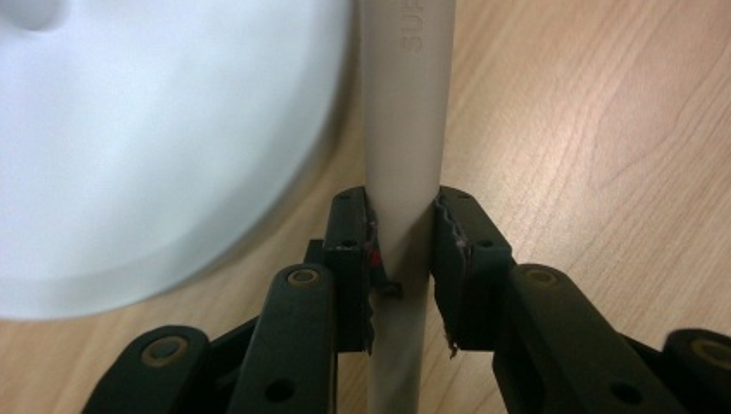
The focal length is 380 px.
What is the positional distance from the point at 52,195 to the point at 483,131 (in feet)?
0.485

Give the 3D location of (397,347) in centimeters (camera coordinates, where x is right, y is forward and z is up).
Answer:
(0.8, 9.9, -3.7)

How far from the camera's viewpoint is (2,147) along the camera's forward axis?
12.7 centimetres

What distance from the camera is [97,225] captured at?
125 millimetres

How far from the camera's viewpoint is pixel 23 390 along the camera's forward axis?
0.137 metres

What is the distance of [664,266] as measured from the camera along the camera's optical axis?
124 millimetres

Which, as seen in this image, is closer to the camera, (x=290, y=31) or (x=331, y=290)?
(x=331, y=290)

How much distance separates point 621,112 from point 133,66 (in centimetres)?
16.5

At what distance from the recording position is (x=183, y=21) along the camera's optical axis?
0.124 meters

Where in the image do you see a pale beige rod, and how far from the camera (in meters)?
(402, 130), 0.081 meters

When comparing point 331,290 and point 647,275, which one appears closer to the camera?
point 331,290

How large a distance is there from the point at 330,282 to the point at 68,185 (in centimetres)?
11.1

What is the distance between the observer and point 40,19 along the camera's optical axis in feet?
0.398

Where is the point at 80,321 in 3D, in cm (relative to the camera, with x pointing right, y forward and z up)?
(-10.4, 13.6, -4.2)

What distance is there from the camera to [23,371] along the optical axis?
13.7 centimetres

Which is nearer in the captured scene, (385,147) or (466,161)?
(385,147)

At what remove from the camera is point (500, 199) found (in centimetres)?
12.7

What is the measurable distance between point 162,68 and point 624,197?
0.528 ft
